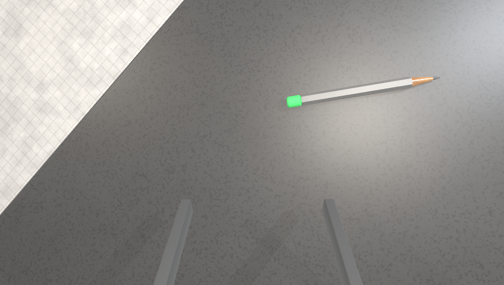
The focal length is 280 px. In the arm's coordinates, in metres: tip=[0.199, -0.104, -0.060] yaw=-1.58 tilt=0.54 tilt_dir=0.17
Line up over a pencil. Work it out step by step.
Pencil: pixel (356, 91)
Going straight down, the gripper lands at: (261, 196)
Gap right in the picture ~ 0.059 m
Gap up in the picture ~ 0.068 m
Picture right, in the arm's axes = (cos(yaw), sin(yaw)) = (cos(-1.58), sin(-1.58)) = (-0.009, -1.000)
Picture up, in the arm's axes = (-sin(yaw), cos(yaw)) = (1.000, -0.009)
Move = gap right * picture right + gap up * picture up = 0.059 * (-0.009, -1.000) + 0.068 * (1.000, -0.009) = (0.067, -0.060) m
New position = tip + move = (0.199, -0.104) + (0.067, -0.060) = (0.266, -0.164) m
Distance to move = sqrt(0.067**2 + (-0.060)**2) = 0.090 m
Lined up already (within 0.02 m)? 0.090 >= 0.02, so no
